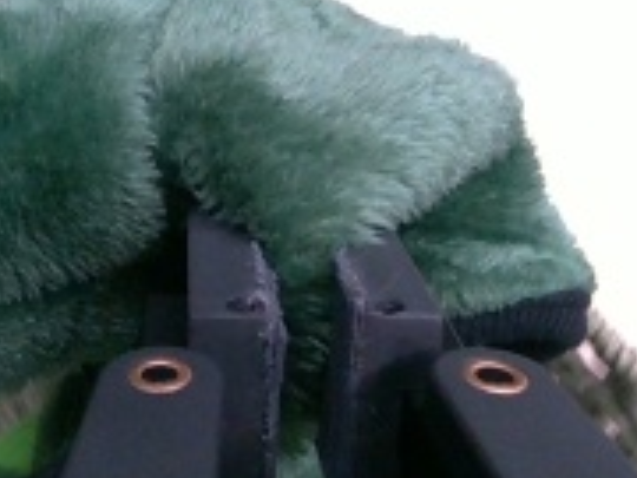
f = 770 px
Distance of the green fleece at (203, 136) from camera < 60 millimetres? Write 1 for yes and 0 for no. 0
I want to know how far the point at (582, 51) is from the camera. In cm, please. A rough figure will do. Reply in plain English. The point at (582, 51) lies at roughly 40 centimetres from the camera.
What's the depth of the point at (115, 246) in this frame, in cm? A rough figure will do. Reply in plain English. Looking through the camera, the point at (115, 246) is about 9 centimetres away.
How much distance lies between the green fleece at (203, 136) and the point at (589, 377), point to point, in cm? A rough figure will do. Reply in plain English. The distance separating the green fleece at (203, 136) and the point at (589, 377) is roughly 13 centimetres.
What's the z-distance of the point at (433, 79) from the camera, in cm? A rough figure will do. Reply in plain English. The point at (433, 79) is at a depth of 10 centimetres.
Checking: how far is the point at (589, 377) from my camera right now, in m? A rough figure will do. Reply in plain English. The z-distance from the camera to the point at (589, 377) is 0.19 metres.
